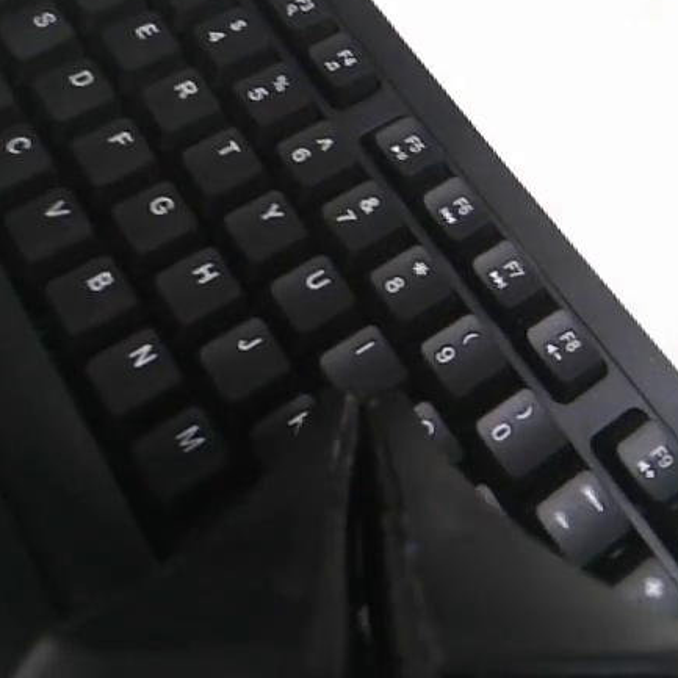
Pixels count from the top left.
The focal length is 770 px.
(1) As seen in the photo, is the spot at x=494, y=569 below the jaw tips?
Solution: yes
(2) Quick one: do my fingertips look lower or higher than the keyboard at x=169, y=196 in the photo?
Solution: lower
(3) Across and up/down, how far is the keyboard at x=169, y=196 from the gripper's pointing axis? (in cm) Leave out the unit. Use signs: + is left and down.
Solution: 4.0, -3.0
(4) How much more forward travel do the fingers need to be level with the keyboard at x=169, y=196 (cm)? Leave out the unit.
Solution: 6.2
